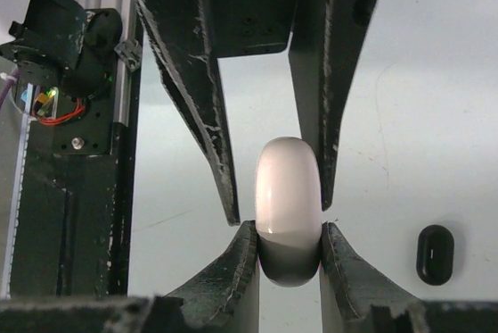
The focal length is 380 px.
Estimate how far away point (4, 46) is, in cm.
35.5
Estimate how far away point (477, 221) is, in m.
0.448
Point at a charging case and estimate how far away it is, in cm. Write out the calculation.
Pixel: (288, 203)
Endpoints: (288, 137), (288, 287)
Apparent size = 287 - 137 = 150 px
True size ≈ 5.2 cm
Depth = focal length × true size / apparent size = 380 × 5.2 / 150 = 13.2 cm
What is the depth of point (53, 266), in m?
0.448
